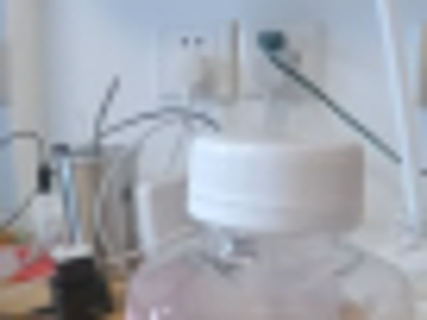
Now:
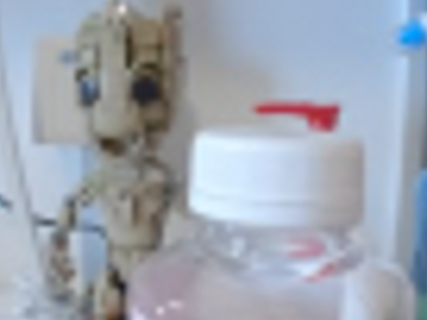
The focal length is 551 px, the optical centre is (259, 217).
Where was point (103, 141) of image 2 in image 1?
out of view
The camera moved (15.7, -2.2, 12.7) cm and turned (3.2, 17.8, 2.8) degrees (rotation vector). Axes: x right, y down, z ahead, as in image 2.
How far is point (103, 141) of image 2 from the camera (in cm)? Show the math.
Match in image 1: out of view, so can't triangulate
Estimated depth ≈ 30.3 cm
